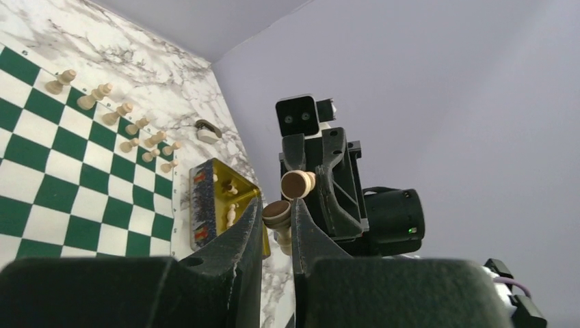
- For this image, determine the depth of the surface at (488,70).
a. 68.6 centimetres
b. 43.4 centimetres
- a
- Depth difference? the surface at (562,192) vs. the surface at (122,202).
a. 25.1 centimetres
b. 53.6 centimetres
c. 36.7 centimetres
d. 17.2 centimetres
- a
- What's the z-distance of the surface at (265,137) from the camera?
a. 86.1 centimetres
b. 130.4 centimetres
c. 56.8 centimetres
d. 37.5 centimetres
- a
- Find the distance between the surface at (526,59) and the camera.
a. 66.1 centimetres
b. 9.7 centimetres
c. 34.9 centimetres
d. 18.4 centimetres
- a
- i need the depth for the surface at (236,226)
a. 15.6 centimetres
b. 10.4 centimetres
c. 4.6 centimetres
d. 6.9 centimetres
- b
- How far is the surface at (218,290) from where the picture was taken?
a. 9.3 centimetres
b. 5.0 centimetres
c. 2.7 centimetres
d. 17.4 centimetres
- b
